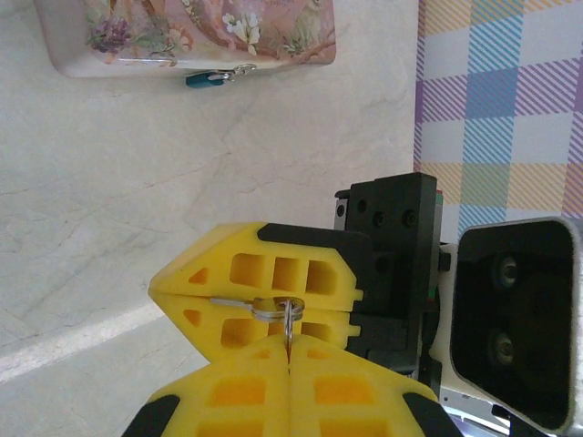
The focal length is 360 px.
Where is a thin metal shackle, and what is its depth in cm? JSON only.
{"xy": [223, 76], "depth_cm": 30.7}
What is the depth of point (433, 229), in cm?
12.6
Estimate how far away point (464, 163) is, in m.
0.740
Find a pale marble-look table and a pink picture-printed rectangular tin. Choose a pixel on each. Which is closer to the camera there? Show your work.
Pale marble-look table: pixel (137, 182), depth: about 31.7 cm
Pink picture-printed rectangular tin: pixel (191, 27), depth: about 24.5 cm
Depths: 24.5 < 31.7
Answer: pink picture-printed rectangular tin
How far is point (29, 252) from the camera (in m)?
0.263
